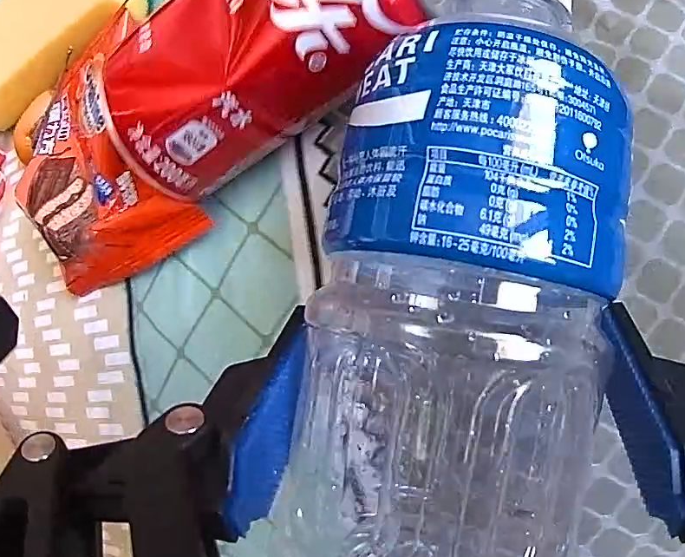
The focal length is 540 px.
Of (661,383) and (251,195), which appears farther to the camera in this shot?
(251,195)

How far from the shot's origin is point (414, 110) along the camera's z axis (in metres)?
0.090

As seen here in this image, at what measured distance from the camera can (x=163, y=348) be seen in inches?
7.43

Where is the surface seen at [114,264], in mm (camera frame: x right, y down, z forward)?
(-86, -2, 187)

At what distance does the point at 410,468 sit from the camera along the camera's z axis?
88 mm

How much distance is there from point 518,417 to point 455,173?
0.042 m

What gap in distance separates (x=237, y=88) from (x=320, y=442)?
0.089m

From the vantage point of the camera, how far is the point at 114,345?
20.0 centimetres

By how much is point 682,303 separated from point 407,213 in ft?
0.271

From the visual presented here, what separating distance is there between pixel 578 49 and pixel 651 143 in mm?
51

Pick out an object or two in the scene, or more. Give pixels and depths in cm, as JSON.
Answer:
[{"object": "Pocari Sweat bottle", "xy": [469, 232], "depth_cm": 8.3}]

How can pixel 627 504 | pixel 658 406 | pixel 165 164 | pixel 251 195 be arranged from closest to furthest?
pixel 658 406 → pixel 627 504 → pixel 165 164 → pixel 251 195

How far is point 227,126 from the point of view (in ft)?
0.465

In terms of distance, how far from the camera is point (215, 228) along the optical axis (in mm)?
181

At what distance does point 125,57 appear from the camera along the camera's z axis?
13.7cm

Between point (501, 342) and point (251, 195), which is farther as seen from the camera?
point (251, 195)

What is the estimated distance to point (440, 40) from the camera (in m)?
0.090

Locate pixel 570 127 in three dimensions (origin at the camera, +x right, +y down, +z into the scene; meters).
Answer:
(0.039, -0.025, 0.083)
